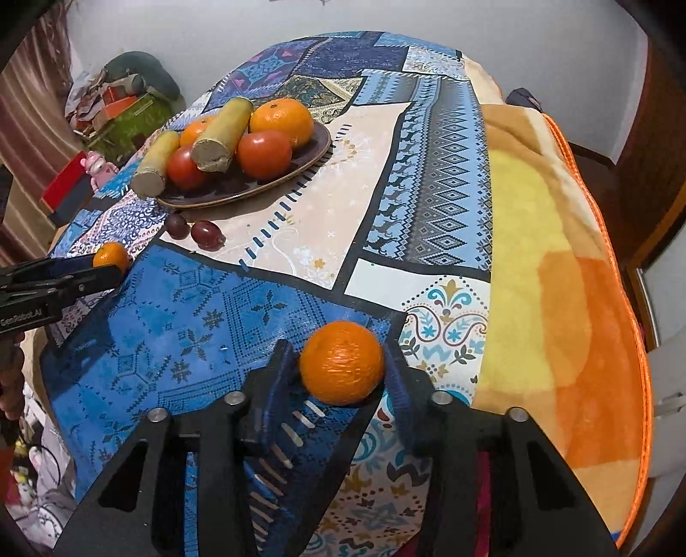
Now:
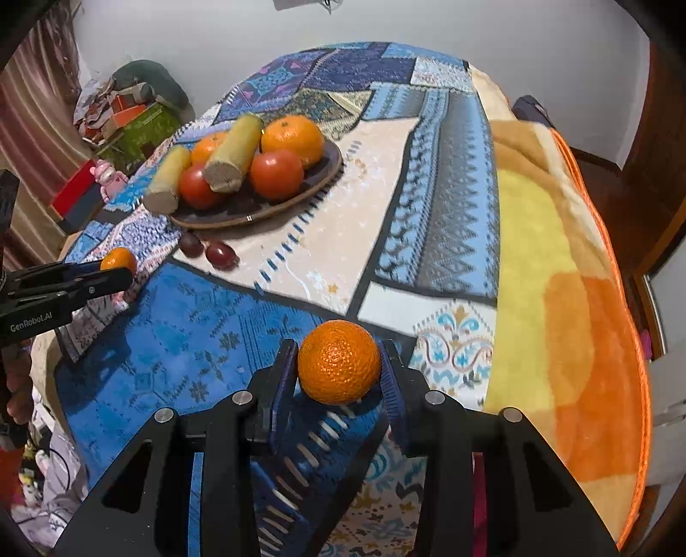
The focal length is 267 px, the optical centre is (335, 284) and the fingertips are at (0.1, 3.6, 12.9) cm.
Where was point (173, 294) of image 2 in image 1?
[159, 274]
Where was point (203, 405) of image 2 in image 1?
[186, 387]
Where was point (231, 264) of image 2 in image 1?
[217, 242]
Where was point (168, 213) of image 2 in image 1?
[155, 195]
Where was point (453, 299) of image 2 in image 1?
[443, 273]
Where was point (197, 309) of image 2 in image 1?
[181, 288]
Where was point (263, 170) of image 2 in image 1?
[250, 149]
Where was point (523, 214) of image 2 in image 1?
[514, 193]
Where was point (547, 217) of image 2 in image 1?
[539, 196]
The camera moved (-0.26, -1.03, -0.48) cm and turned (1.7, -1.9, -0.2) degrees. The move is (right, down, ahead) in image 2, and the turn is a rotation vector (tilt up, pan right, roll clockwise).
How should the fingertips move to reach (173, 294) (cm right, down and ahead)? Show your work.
Match in image 1: (159, 274)
Lens distortion: too large to triangulate
Estimated depth ≈ 17.6 cm
Right of the camera ≈ -12.3 cm
Down from the camera ≈ 0.8 cm
From the fingertips = (right, down, depth) - fingertips = (-12.3, 0.8, 17.6) - (0.1, 3.6, 12.9) = (-12.4, -2.8, 4.7) cm
Would the fingertips close on that exact spot? no
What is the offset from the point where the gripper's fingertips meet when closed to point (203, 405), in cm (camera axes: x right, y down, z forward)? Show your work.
Match in image 1: (186, 387)
Lens distortion: too large to triangulate
Estimated depth ≈ 12.7 cm
Right of the camera ≈ -7.5 cm
Down from the camera ≈ 6.9 cm
From the fingertips = (right, down, depth) - fingertips = (-7.5, 6.9, 12.7) - (0.1, 3.6, 12.9) = (-7.6, 3.3, -0.2) cm
Would the fingertips close on that exact spot? no
